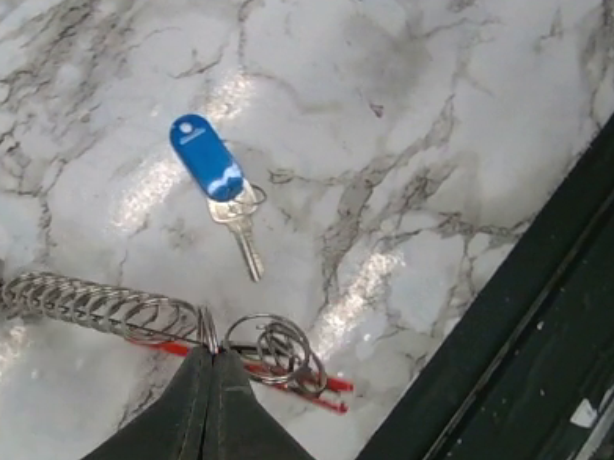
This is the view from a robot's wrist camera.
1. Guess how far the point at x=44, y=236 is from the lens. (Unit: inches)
11.1 inches
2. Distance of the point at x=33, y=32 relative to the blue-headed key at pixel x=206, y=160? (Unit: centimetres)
10.6 centimetres
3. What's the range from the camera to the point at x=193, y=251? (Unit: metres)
0.302 metres
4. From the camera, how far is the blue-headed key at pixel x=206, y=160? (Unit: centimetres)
30.9 centimetres
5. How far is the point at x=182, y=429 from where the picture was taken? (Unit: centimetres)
9.0 centimetres
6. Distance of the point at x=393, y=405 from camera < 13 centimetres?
nope
